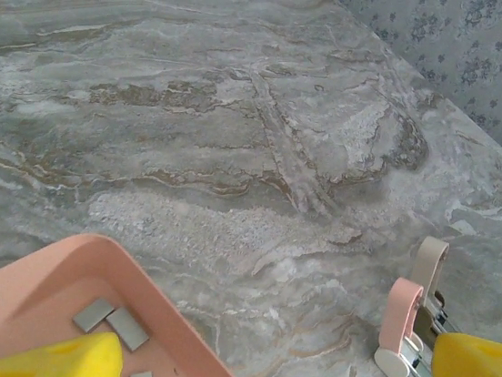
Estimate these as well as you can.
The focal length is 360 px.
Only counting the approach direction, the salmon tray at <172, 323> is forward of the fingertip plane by 3.2in.
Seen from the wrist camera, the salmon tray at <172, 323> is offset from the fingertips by 2.2in to the left.
